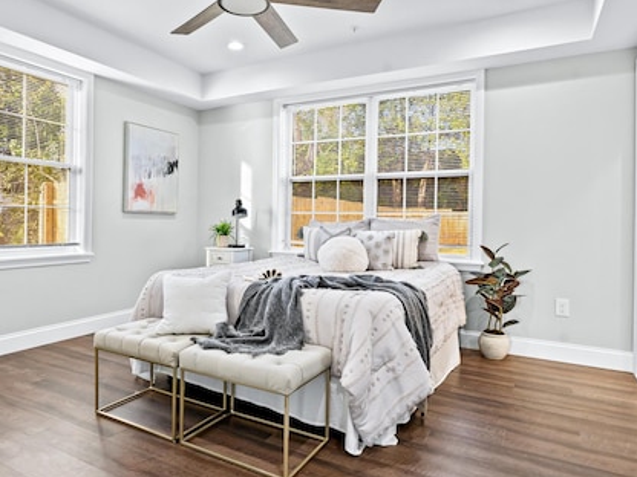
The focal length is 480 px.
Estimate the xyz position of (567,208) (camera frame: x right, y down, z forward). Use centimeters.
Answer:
(188, -24, 388)

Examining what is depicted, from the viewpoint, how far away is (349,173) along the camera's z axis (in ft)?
15.6

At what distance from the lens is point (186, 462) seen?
2.09 meters

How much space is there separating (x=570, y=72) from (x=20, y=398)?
4425mm

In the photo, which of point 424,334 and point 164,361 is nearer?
point 164,361

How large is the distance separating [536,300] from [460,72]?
1.97 m

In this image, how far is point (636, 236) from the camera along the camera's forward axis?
3619 mm

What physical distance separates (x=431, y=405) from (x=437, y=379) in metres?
0.27

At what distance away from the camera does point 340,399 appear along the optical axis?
2.41m

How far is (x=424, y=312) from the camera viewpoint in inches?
111

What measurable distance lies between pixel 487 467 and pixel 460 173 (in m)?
2.63

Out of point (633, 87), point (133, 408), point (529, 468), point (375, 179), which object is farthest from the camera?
point (375, 179)

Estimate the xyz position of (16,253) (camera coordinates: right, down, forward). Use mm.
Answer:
(-2443, 118, 3631)

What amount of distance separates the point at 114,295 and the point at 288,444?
3.00 metres

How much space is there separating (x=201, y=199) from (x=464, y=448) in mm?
3989

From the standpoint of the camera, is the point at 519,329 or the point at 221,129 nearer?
the point at 519,329

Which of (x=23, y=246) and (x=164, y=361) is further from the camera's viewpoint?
(x=23, y=246)

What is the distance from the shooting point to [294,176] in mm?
5043

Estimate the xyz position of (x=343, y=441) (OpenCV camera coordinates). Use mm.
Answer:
(111, 986, 2394)

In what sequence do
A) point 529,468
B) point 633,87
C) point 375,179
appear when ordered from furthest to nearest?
point 375,179 > point 633,87 > point 529,468

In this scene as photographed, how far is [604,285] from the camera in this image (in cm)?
379

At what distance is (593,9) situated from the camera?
135 inches

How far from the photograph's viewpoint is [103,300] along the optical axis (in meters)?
4.35
